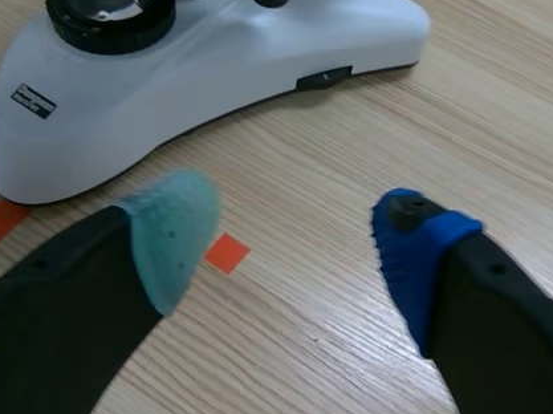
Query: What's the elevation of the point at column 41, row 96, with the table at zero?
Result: Its height is 58 millimetres.
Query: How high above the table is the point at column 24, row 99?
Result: Its height is 56 millimetres.
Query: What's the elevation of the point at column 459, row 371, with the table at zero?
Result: It's 196 millimetres up.
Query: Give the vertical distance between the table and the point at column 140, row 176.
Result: It's 0 millimetres up.
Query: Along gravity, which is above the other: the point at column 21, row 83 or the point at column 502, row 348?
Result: The point at column 502, row 348 is higher.
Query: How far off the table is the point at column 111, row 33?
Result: It's 85 millimetres up.
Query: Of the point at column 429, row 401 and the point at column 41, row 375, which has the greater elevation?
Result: It's the point at column 41, row 375.
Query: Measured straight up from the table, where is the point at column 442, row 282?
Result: It's 199 millimetres up.
